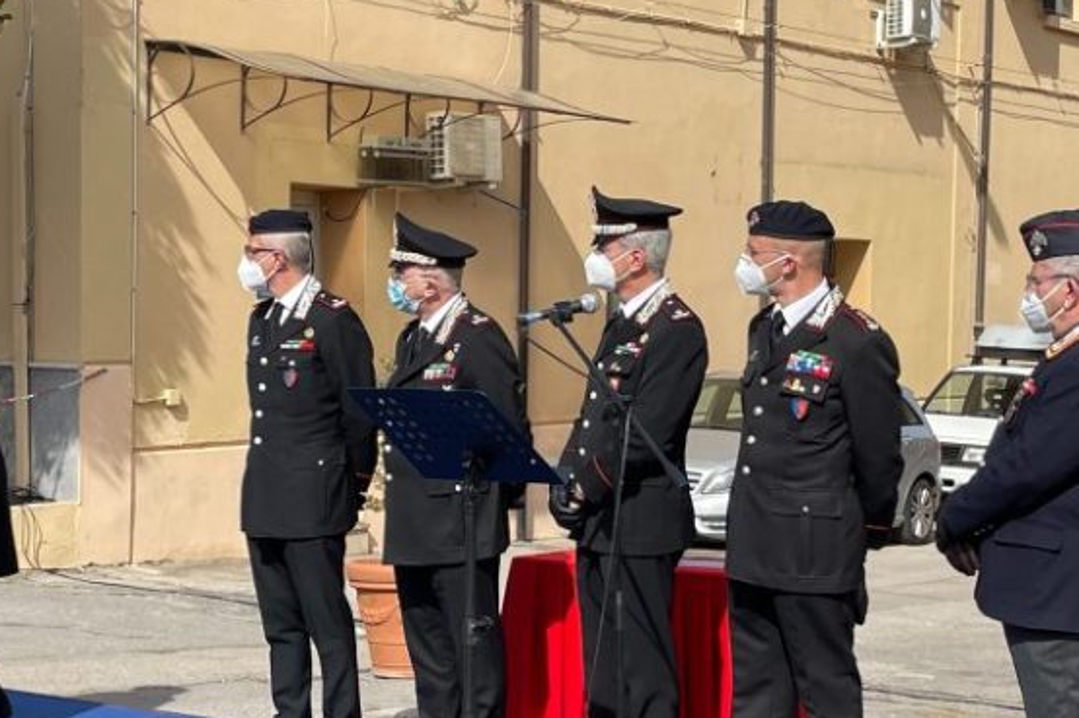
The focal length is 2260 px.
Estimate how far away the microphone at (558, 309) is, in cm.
582.8
